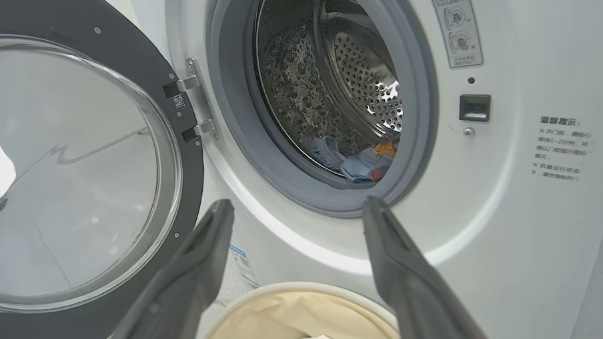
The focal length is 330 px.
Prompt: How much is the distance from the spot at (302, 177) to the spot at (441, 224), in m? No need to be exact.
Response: 0.24 m

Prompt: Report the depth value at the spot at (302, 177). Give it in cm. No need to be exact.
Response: 53 cm

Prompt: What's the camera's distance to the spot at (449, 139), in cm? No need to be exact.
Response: 30 cm

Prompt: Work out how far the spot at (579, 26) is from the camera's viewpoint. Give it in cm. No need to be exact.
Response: 19 cm

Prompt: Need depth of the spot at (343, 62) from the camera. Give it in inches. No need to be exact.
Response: 27 in

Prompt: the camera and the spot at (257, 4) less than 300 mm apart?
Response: no

